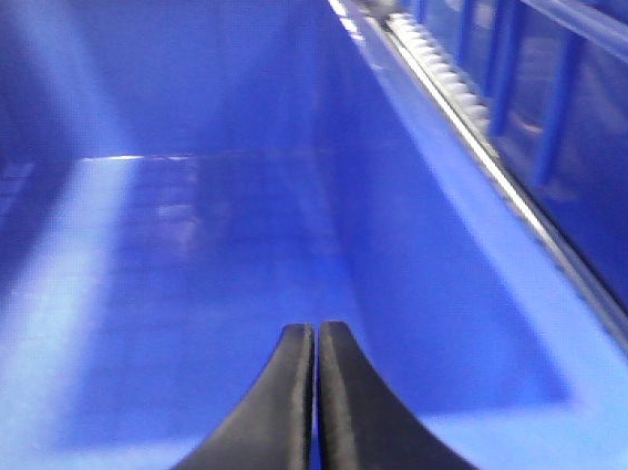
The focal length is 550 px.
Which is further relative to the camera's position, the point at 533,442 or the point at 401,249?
the point at 401,249

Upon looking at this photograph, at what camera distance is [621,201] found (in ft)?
1.265

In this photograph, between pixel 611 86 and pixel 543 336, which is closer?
pixel 543 336

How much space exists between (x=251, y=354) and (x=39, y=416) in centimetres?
12.4

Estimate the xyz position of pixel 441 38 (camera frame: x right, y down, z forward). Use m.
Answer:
(0.187, -0.290, 0.806)

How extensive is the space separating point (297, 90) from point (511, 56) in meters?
0.207

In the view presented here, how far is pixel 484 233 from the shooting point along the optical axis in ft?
0.608

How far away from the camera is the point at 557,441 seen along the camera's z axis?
0.407ft

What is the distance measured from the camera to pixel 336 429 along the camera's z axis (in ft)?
0.261

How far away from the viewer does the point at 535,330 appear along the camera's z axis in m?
0.152

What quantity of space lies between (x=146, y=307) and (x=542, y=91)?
376mm

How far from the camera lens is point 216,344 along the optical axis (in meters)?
0.354

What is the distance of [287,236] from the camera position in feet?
1.475

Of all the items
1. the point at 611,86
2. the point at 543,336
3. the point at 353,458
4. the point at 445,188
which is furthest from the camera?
the point at 611,86

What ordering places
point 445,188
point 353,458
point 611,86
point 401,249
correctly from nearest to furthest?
1. point 353,458
2. point 445,188
3. point 401,249
4. point 611,86

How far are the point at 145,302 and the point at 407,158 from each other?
22.6cm

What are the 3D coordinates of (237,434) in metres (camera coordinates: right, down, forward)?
(-0.010, 0.027, 0.076)

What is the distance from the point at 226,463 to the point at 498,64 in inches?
23.96

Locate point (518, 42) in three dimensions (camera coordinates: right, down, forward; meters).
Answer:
(0.191, -0.180, 0.514)

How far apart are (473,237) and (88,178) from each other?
17.20 inches

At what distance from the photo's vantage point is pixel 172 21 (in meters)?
0.485

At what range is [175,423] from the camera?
30.9cm

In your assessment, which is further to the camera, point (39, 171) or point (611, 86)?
point (39, 171)
